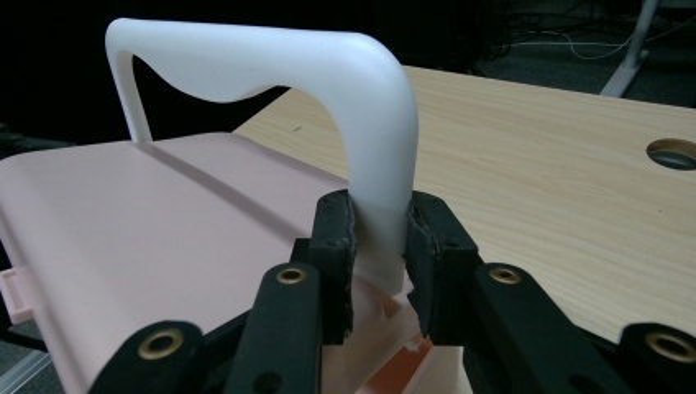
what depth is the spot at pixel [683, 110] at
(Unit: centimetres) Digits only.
39.6
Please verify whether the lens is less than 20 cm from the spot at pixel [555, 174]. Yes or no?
no
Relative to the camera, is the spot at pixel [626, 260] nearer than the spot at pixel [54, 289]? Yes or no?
no
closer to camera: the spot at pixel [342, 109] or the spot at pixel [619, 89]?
spot at pixel [342, 109]
